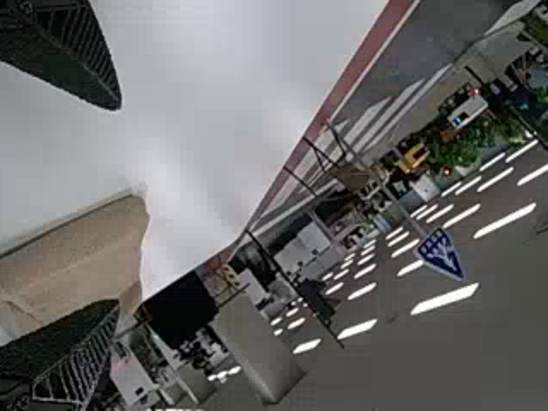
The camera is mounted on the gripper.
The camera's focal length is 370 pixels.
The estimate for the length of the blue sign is 50 cm.
